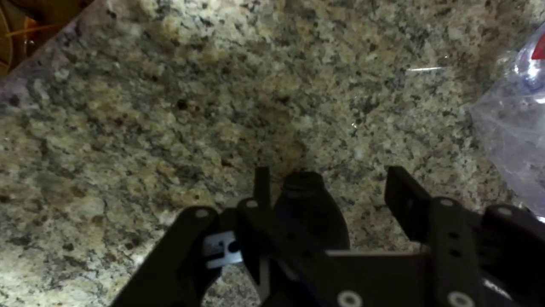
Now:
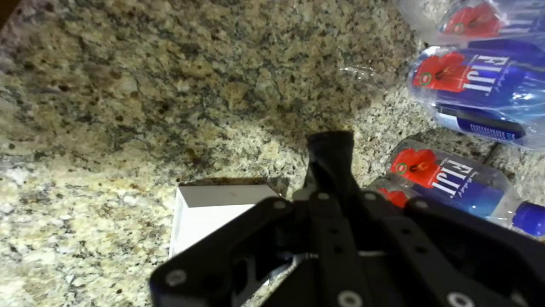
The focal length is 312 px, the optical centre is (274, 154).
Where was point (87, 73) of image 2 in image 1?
[40, 185]
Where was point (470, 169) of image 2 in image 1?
out of view
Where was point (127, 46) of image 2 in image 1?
[103, 159]
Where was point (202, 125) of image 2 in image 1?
hidden
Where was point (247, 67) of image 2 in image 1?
hidden
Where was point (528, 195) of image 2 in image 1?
out of view
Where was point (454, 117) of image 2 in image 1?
out of view
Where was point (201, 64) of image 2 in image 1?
[200, 193]
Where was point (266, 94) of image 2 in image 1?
hidden
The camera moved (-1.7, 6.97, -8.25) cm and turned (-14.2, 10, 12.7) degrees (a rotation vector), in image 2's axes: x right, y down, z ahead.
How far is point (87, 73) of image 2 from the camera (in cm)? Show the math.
In image 1: (40, 185)
Lens distortion: small
With the camera's turn undone = (40, 185) rotated by (14.2, -10, -12.7) degrees = (-47, 172)
Disparity in x = -47 - 87 = -134 px
Pixels from centre = -47 - 274 = -321 px
Depth = (focal length * move right - pixels from centre * move ahead) / disparity = (312 * (-1.7) - (-321) * (-8.25)) / (-134) = (-530.4 - 2648.25) / (-134) = -3178.65 / (-134) = 23.7 cm
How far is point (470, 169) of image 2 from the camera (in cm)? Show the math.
In image 1: out of view, so can't triangulate
Depth by eye ~ 35.7 cm
